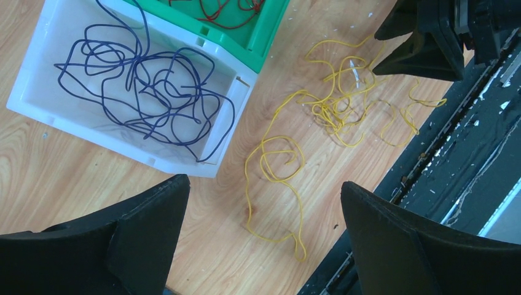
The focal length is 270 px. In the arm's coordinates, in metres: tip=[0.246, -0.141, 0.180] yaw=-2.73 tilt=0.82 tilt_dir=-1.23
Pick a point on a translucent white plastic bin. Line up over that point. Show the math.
Translucent white plastic bin: at (40, 101)
Spot straight below the gripper: (255, 157)
Offset right in the picture ≈ -0.186 m
Offset up in the picture ≈ 0.053 m
Picture right, in the arm's axes = (cos(yaw), sin(yaw)) = (cos(-2.73), sin(-2.73)) = (-0.916, -0.400)
Picture up, in the arm's axes = (-sin(yaw), cos(yaw)) = (0.400, -0.916)
Move = offset right * picture right + offset up * picture up = -0.186 * (-0.916, -0.400) + 0.053 * (0.400, -0.916) = (0.192, 0.026) m
New position = tip + move = (0.246, -0.141) + (0.192, 0.026) = (0.438, -0.115) m
Length of the move = sqrt(0.192^2 + 0.026^2) = 0.194 m
Lined up to begin with (within 0.02 m)? 0.194 >= 0.02, so no
